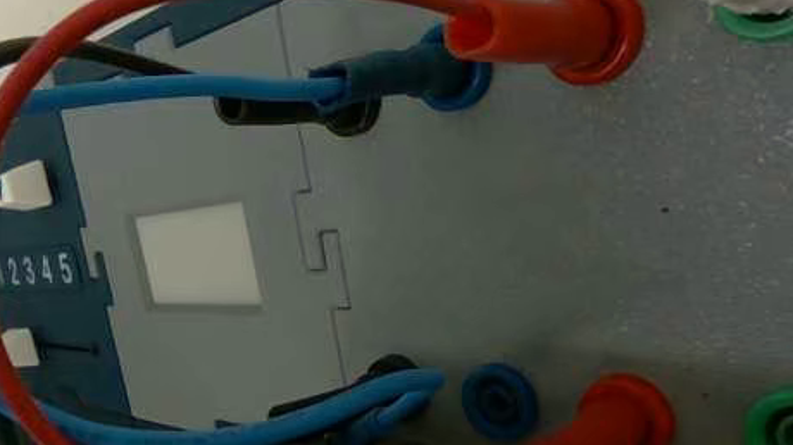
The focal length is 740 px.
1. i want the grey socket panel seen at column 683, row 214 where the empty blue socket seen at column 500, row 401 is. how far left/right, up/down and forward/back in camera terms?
Left: 0.7 inches; down: 1.1 inches; forward: 1.1 inches.
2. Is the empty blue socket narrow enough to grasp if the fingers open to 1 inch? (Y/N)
Y.
